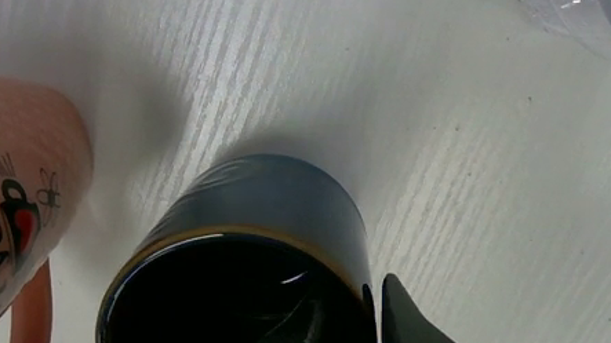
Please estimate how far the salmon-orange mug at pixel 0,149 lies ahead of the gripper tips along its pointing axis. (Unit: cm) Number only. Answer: 0.9
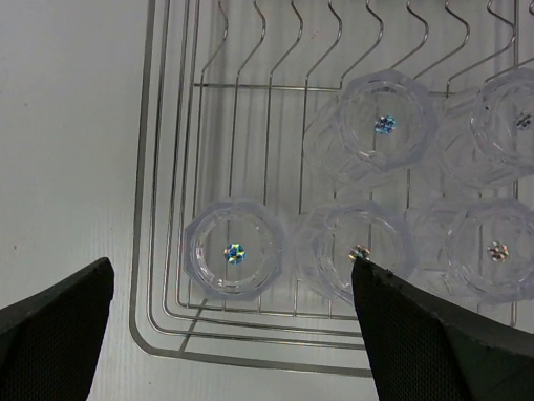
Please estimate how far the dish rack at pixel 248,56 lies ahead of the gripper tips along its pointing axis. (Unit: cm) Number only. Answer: 27.6
